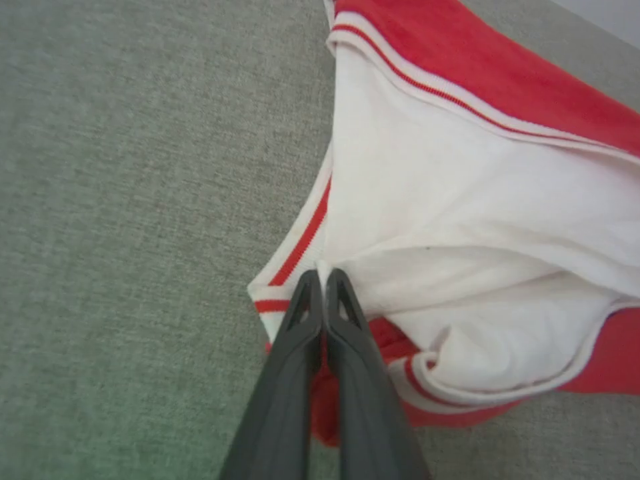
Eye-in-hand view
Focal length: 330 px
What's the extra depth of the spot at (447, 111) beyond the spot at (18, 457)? Approx. 0.057m
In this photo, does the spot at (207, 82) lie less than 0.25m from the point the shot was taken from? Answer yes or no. Yes
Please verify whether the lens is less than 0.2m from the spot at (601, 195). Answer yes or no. Yes
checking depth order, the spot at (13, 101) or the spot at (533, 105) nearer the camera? The spot at (13, 101)
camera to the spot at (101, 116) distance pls Approx. 0.109m
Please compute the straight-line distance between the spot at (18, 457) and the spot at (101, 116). Approx. 0.099m
